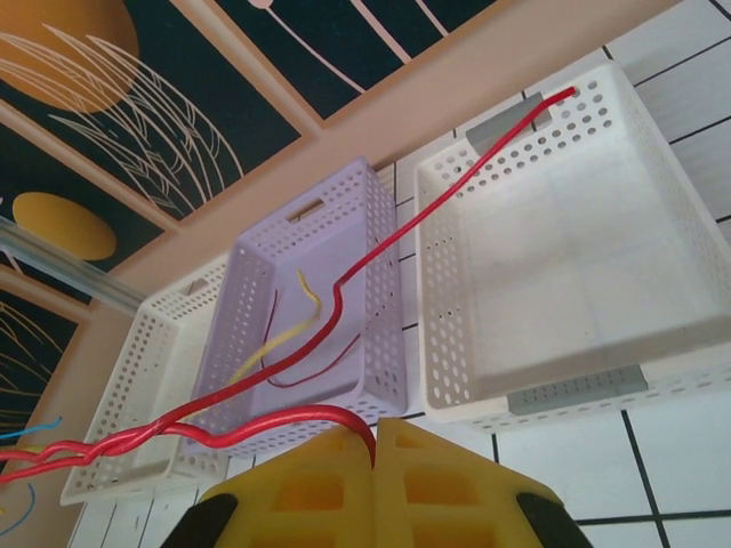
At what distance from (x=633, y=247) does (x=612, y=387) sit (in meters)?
0.171

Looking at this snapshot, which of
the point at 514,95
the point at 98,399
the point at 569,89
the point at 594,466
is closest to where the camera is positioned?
the point at 594,466

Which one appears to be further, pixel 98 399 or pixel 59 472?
pixel 98 399

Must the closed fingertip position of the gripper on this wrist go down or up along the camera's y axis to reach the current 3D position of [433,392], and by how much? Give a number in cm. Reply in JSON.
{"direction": "down", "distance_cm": 5.1}

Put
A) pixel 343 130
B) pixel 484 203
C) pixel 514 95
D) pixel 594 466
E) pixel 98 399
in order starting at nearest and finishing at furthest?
pixel 594 466
pixel 484 203
pixel 514 95
pixel 343 130
pixel 98 399

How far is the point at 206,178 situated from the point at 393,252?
374 millimetres

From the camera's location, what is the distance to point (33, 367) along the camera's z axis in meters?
0.806

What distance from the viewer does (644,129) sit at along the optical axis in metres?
0.357

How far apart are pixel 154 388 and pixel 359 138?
53.3cm

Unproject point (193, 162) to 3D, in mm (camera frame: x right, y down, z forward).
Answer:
(-272, -184, 711)

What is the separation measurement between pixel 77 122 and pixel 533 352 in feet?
2.291

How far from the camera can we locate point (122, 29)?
1.818 feet

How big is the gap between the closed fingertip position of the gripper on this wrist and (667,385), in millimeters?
256

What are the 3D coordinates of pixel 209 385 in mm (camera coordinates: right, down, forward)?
(-190, 130, 548)

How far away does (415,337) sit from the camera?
1.561 ft

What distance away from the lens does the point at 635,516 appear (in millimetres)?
285

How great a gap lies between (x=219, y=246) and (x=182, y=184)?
0.150 metres

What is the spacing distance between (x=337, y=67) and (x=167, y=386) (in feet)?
1.858

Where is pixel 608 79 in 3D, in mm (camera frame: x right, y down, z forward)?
(219, -180, 402)

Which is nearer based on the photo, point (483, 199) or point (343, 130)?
point (483, 199)

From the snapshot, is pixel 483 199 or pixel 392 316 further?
pixel 483 199

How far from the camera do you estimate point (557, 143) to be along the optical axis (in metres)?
0.454

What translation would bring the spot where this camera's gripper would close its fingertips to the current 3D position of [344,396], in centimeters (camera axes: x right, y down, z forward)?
(-2.0, 6.5, 28.9)

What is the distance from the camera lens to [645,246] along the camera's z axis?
37.0 centimetres

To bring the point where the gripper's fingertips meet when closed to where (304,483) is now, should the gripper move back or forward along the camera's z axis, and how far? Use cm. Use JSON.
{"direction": "back", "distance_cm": 2.2}

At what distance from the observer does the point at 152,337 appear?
0.792 m

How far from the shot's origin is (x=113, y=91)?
620 mm
